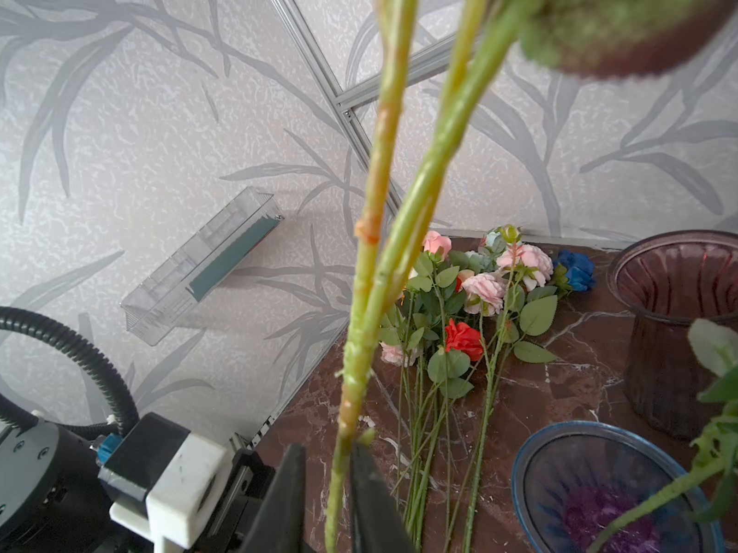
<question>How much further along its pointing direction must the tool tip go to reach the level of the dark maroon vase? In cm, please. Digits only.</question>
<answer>19.1</answer>
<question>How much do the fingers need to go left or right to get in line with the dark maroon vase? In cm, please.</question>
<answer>33.7 right</answer>
